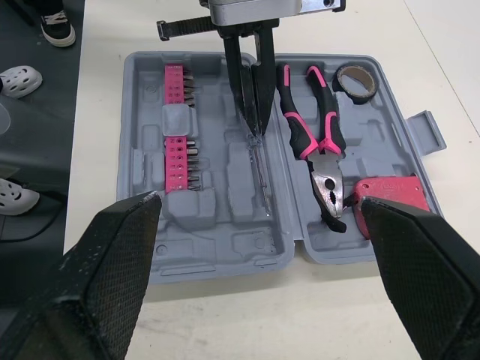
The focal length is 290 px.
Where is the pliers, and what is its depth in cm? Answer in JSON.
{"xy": [322, 154], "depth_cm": 24.9}
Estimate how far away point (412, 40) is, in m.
0.352
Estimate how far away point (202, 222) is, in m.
0.211
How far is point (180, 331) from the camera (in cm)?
19.4
